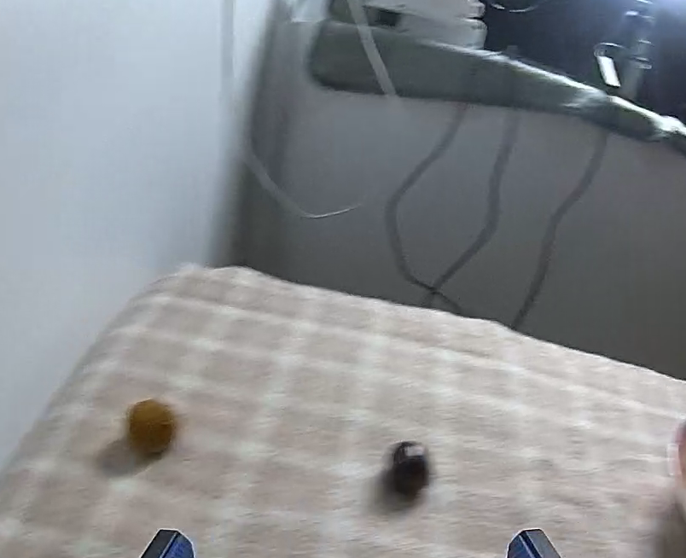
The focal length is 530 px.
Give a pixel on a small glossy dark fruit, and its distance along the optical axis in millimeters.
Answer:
(407, 466), 232 millimeters

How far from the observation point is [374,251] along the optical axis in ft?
2.118

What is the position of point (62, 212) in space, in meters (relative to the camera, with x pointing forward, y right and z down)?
(0.261, -0.153, -0.044)

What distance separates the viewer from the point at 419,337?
35.4cm

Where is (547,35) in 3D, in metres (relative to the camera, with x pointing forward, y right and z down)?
(1.216, 0.520, -0.674)

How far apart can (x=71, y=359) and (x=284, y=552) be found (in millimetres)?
184

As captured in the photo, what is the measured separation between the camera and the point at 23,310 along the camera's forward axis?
0.235m

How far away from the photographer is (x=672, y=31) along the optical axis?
1083mm

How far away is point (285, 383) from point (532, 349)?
191 millimetres

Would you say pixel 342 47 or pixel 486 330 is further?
pixel 342 47

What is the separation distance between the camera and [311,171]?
630 mm

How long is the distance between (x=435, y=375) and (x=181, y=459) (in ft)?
0.538

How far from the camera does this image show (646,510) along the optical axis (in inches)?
9.51

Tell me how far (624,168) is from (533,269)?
17.7cm

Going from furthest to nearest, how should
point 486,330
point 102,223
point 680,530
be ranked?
point 486,330, point 102,223, point 680,530

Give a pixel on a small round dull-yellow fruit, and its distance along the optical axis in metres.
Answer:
[150,427], 0.225 metres

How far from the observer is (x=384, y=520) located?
0.217 metres

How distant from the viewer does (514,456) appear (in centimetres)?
26.7

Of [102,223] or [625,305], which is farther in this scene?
[625,305]
